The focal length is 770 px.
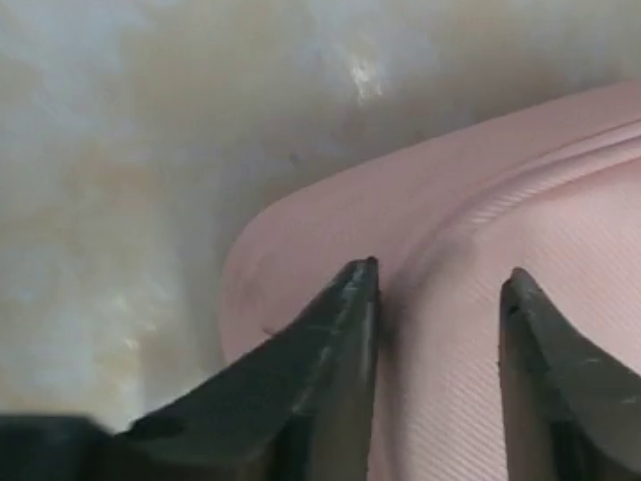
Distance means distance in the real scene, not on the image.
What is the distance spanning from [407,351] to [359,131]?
126 millimetres

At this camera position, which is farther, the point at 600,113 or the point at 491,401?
the point at 600,113

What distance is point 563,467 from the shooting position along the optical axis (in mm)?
69

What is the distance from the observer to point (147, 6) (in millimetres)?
235

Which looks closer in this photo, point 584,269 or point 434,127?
point 584,269

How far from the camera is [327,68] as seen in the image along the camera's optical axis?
25.8 centimetres

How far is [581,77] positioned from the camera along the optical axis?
295 millimetres

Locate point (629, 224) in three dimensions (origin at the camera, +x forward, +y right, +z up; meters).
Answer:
(0.180, 0.075, 0.004)

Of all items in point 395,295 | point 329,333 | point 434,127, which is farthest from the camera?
point 434,127

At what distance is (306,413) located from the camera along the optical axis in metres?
0.08

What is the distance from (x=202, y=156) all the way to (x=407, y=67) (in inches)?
3.07

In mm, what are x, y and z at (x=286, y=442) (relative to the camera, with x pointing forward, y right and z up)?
(70, -3, -18)

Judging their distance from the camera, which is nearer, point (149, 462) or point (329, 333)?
point (149, 462)

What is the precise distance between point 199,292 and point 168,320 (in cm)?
1.3

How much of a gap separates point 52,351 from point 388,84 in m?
0.14

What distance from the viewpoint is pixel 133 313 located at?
25.0 centimetres

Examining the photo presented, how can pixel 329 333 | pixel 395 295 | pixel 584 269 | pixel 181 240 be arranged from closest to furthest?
pixel 329 333 < pixel 395 295 < pixel 584 269 < pixel 181 240

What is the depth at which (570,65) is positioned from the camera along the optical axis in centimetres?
29.3

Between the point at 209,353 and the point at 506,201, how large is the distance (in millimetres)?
132

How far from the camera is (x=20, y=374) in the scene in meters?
0.24

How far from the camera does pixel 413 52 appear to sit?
0.27 metres

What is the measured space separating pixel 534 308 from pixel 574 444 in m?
0.05

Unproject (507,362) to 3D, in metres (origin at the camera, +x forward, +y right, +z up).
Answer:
(0.117, 0.029, -0.019)
